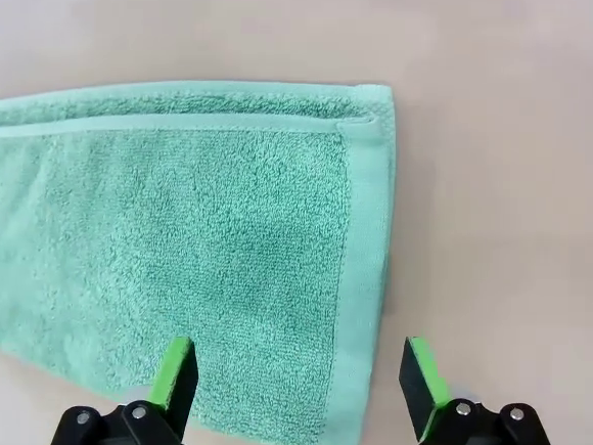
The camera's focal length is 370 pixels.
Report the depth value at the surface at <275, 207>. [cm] 16.4 centimeters.
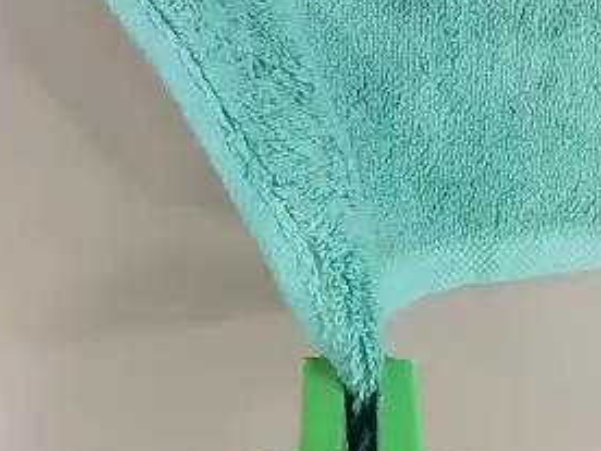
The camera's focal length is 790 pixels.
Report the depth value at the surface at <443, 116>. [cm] 24.5 centimeters.
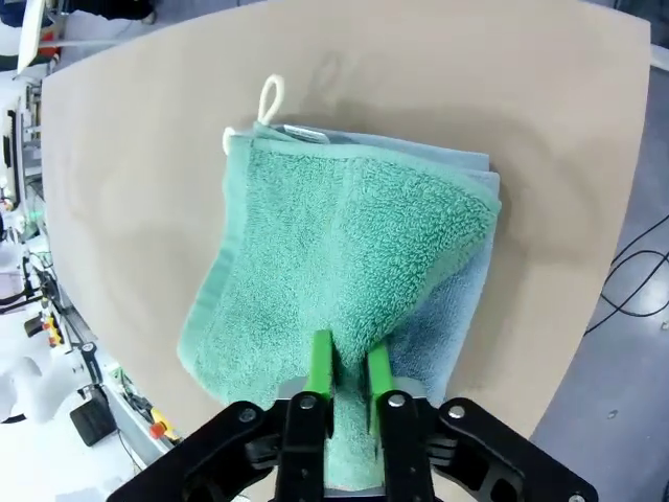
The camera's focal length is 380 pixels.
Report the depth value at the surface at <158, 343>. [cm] 50.2 centimeters.
